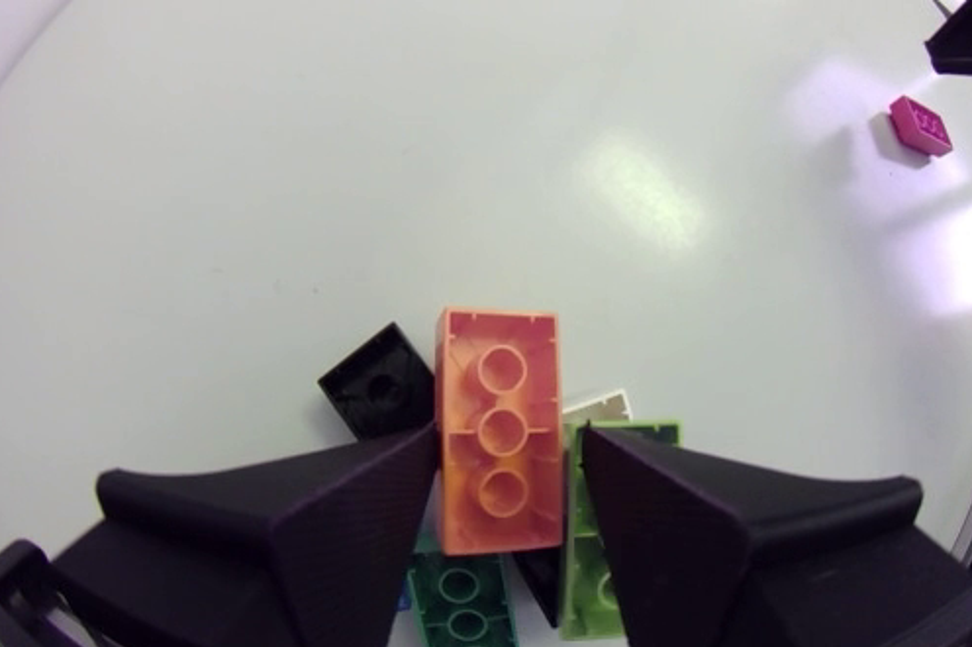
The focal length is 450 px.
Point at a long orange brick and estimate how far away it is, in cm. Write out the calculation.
Position in the image: (498, 451)
Edge pixels: (440, 432), (562, 429)
Span in the image = sqrt((562 - 440)**2 + (432 - 429)**2) = 122 px
Actual span ~ 3.7 cm
Distance from the camera = focal length * actual span / span in the image = 450 * 3.7 / 122 = 13.6 cm
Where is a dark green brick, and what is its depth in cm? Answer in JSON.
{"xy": [471, 618], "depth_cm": 12.6}
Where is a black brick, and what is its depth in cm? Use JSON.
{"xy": [375, 379], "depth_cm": 13.2}
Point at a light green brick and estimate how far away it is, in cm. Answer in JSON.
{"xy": [600, 571], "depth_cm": 11.3}
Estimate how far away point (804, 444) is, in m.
0.162
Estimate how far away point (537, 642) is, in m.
0.141
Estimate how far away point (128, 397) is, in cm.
14.0
